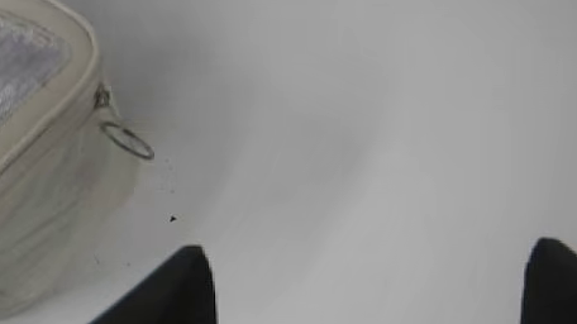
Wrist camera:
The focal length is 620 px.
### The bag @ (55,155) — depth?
Around 27 centimeters

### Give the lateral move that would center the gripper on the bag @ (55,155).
14 centimeters to the left

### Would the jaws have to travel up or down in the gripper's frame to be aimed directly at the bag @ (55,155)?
Down

